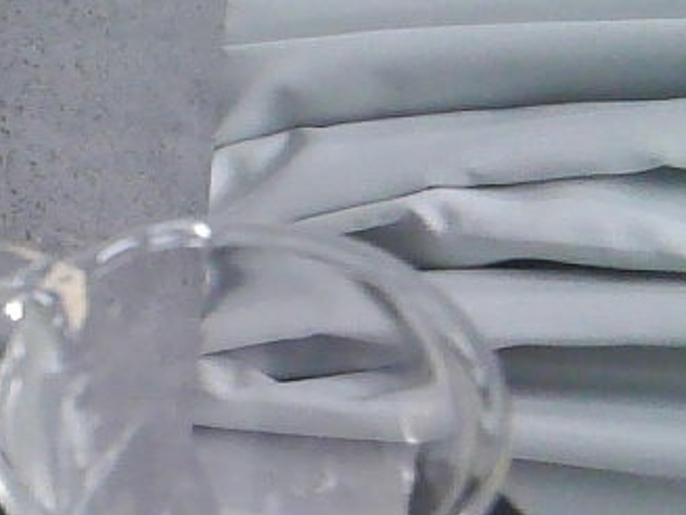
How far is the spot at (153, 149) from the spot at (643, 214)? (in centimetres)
25.3
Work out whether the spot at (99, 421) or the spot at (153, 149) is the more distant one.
spot at (153, 149)
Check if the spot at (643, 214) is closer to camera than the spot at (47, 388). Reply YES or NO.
NO
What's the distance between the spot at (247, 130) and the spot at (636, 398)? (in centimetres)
27.0
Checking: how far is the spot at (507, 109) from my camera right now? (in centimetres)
59.7
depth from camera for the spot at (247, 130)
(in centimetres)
63.0
